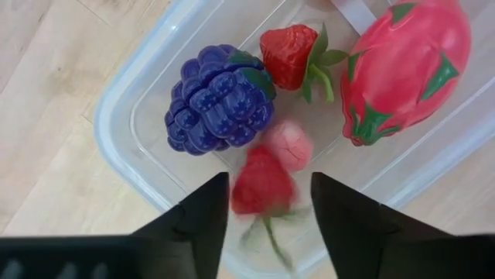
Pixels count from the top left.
**Suppose someone insists the tupperware at x=132, y=116 is not closer to the camera than the purple berry at x=216, y=98. Are they wrong or right?**
right

**If a tracker's offset is estimated x minus true x (rightward positive), and it put the estimate on the purple berry at x=216, y=98 when the truth was the tupperware at x=132, y=116, is the offset positive or negative?**
positive

**If the arm is centered on the tupperware at x=132, y=116 and needs to be centered on the purple berry at x=216, y=98, does it move left or right in the camera view?**
right

